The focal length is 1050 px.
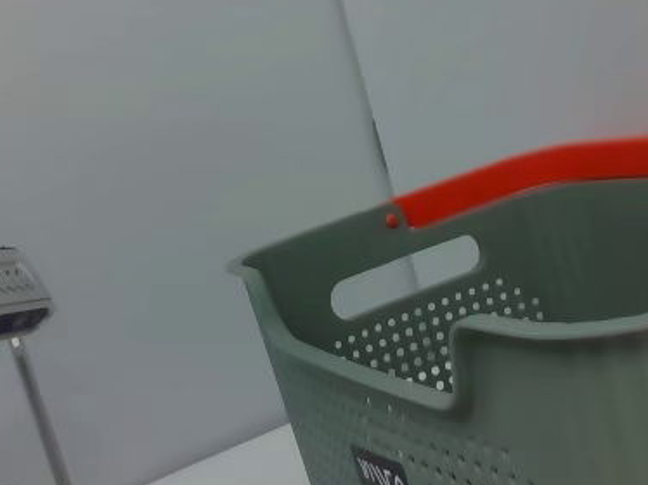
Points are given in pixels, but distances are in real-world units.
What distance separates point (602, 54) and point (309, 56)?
30.3 cm

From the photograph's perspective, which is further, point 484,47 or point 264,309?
point 484,47

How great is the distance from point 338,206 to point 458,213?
25.3 cm

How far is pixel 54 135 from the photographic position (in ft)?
2.726

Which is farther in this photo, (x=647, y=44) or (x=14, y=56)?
(x=14, y=56)

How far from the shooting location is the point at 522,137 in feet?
2.550

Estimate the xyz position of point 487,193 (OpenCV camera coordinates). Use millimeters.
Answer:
(108, -33, 701)

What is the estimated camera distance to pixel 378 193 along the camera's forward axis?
0.951 metres

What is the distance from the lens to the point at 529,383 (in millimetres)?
351

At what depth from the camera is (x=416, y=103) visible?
0.876 meters

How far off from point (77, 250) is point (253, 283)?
0.317 metres

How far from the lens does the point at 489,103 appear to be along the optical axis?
2.614 feet

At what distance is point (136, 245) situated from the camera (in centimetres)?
86.1

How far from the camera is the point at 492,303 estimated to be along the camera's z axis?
70.5 cm

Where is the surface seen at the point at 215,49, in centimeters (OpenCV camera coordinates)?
(-9.2, -16.4, 88.1)

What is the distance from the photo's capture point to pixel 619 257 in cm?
67.6

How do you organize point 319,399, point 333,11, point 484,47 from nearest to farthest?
point 319,399 → point 484,47 → point 333,11

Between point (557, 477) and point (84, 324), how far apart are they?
21.96 inches

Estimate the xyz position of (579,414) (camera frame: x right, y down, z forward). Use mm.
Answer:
(80, 54, 340)

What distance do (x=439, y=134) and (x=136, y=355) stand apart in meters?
0.310

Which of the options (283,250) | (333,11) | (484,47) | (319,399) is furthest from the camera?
(333,11)

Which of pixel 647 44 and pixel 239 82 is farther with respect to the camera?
pixel 239 82

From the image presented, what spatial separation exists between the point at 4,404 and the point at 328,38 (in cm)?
41.2
